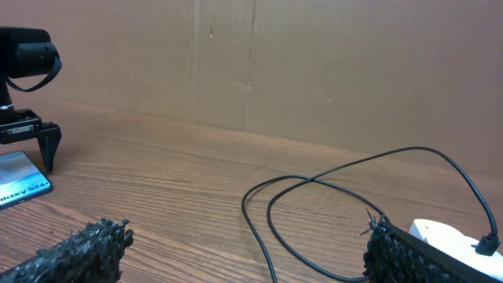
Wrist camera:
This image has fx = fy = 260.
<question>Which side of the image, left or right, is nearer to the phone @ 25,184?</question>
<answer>left</answer>
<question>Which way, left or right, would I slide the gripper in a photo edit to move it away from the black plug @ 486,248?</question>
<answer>left</answer>
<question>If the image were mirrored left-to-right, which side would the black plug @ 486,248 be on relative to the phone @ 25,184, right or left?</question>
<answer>left</answer>
